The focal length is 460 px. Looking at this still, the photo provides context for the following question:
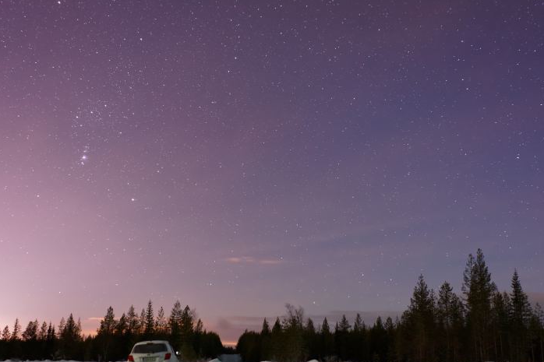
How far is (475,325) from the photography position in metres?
80.3

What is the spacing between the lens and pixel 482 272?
80266mm

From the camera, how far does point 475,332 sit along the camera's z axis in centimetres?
8056

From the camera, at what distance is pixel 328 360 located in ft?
149

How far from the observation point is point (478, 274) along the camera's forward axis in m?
80.8
